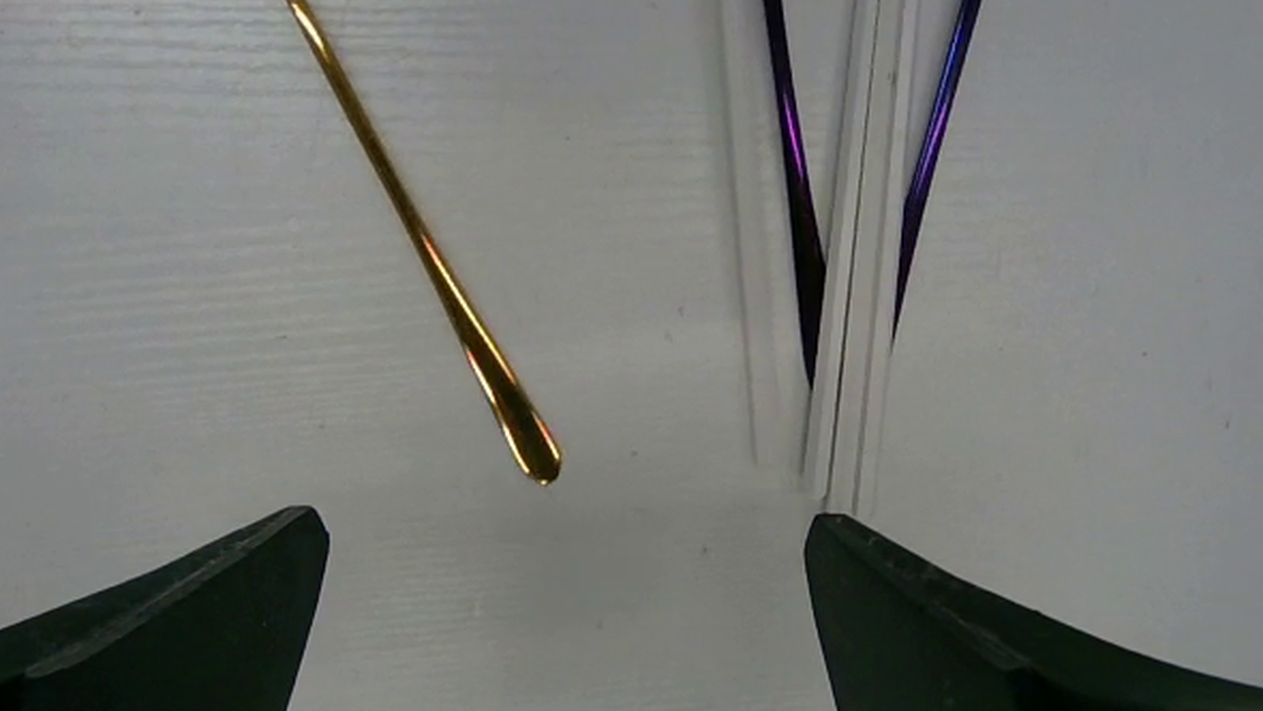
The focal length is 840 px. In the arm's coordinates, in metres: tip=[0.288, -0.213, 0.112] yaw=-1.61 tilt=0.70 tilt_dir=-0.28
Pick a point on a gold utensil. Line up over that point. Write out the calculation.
Gold utensil: pixel (480, 348)
Going straight down, the gripper lands at: (512, 425)
Error right in the picture ≈ -0.009 m
Error up in the picture ≈ 0.022 m
Picture right, in the arm's axes = (cos(yaw), sin(yaw)) = (cos(-1.61), sin(-1.61)) = (-0.039, -0.999)
Picture up, in the arm's axes = (-sin(yaw), cos(yaw)) = (0.999, -0.039)
Move = error right · picture right + error up · picture up = -0.009 · (-0.039, -0.999) + 0.022 · (0.999, -0.039) = (0.022, 0.008) m
New position = tip + move = (0.288, -0.213) + (0.022, 0.008) = (0.310, -0.205) m
Length of the move = √(0.022² + 0.008²) = 0.023 m
Lined up before the move (within 0.02 m)? 0.023 ≥ 0.02, so no
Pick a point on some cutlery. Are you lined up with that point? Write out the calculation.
Cutlery: pixel (790, 185)
Going straight down, the gripper lands at: (512, 425)
Error right in the picture ≈ 0.078 m
Error up in the picture ≈ 0.067 m
Picture right, in the arm's axes = (cos(yaw), sin(yaw)) = (cos(-1.61), sin(-1.61)) = (-0.039, -0.999)
Picture up, in the arm's axes = (-sin(yaw), cos(yaw)) = (0.999, -0.039)
Move = error right · picture right + error up · picture up = 0.078 · (-0.039, -0.999) + 0.067 · (0.999, -0.039) = (0.064, -0.081) m
New position = tip + move = (0.288, -0.213) + (0.064, -0.081) = (0.352, -0.294) m
Length of the move = √(0.064² + (-0.081)²) = 0.103 m
Lined up (within 0.02 m)? 0.103 ≥ 0.02, so no
